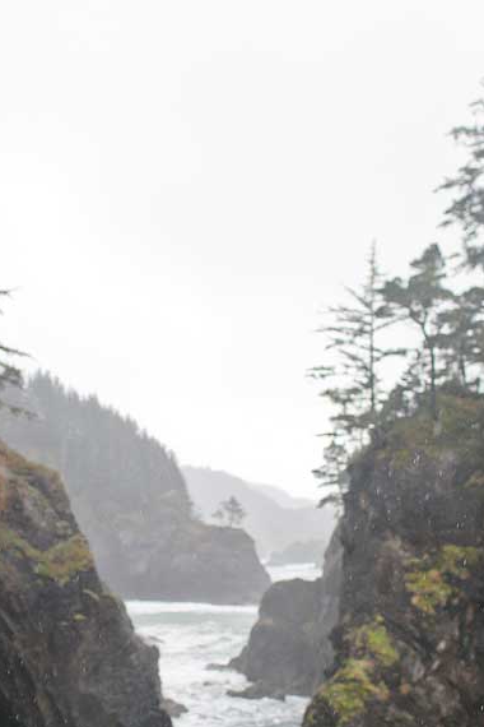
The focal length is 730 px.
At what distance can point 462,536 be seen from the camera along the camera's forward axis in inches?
823

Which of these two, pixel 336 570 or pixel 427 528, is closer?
pixel 427 528

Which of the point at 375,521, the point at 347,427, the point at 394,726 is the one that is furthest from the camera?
the point at 347,427

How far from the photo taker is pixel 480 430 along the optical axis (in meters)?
22.0

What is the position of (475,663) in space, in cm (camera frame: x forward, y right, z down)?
(1745, 549, 715)

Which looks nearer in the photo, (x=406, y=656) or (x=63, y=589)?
(x=406, y=656)

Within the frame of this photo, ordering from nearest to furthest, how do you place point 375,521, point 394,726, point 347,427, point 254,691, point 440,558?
1. point 394,726
2. point 440,558
3. point 375,521
4. point 347,427
5. point 254,691

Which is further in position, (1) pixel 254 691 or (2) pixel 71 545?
(1) pixel 254 691

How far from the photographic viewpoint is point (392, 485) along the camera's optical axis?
971 inches

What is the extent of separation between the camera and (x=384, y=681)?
18.2 metres

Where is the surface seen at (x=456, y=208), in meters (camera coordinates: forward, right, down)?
(28.67, 7.92, -5.69)

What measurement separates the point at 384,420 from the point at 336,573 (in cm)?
2220

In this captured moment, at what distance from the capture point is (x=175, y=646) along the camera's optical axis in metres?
60.7

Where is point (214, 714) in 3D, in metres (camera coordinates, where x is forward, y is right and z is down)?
(38.55, -1.51, 19.23)

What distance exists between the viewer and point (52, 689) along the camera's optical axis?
78.8ft

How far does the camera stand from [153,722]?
25617 millimetres

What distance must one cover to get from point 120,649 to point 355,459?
38.8ft

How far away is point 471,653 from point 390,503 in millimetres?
7124

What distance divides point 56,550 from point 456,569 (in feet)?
47.2

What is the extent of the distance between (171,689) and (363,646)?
29035 mm

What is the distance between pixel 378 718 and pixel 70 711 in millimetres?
12072

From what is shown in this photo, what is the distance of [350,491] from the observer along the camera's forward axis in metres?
28.1

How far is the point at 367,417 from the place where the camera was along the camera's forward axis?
30.4 metres
